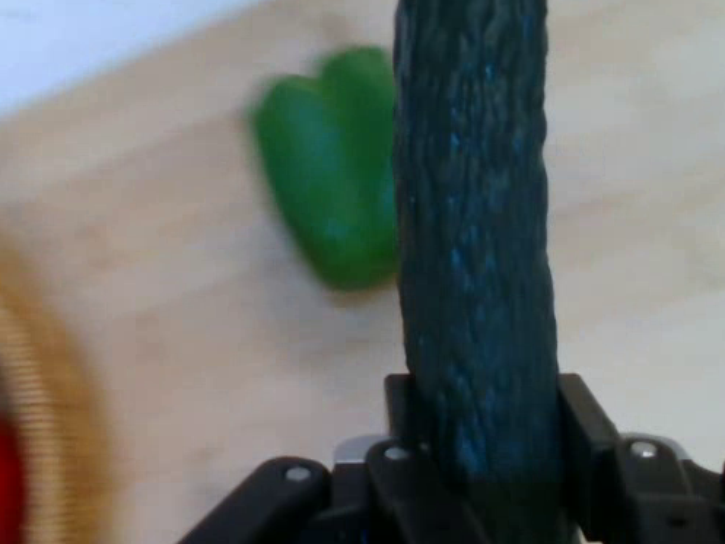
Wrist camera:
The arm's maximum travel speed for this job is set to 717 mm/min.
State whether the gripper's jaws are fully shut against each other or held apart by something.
The jaws are held apart, closed around an object between them.
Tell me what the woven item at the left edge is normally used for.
It looks like a basket, which is normally used for holding or carrying things such as food.
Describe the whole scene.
A black gripper holds a long, dark green cucumber with bumpy skin above a light wooden surface. A green pepper lies on the surface behind it, slightly blurred. At the left edge, part of a tan woven basket is visible with something red inside.
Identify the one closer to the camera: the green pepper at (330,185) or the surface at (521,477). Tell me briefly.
The surface at (521,477) sits closer.
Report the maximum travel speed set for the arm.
717 mm/min
